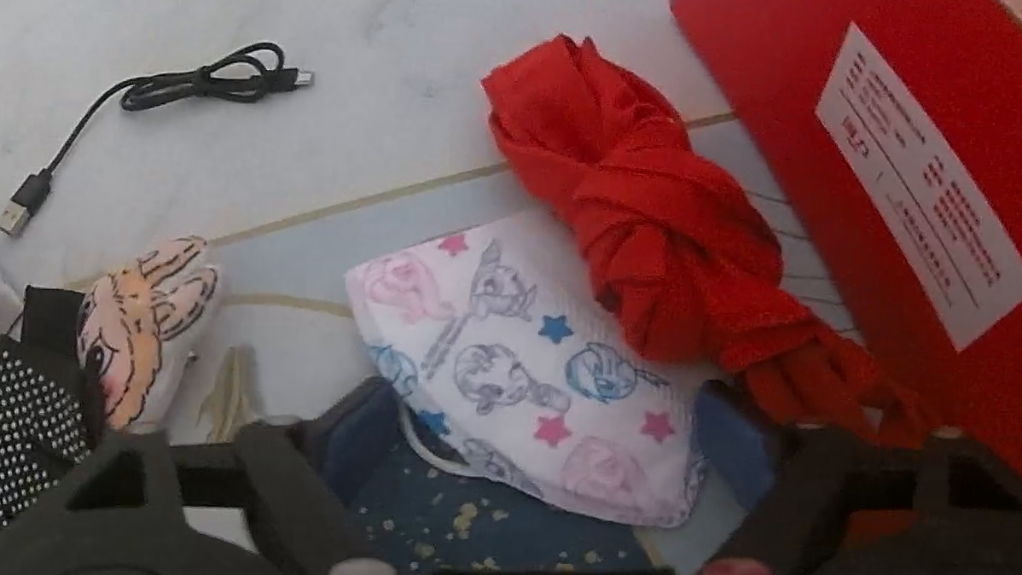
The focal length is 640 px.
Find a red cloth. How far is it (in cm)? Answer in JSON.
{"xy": [686, 261], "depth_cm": 14.4}
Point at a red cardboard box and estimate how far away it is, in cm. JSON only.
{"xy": [1003, 253], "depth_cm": 10.9}
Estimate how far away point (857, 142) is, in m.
0.154
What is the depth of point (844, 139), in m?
0.160
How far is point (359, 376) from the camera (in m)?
0.165
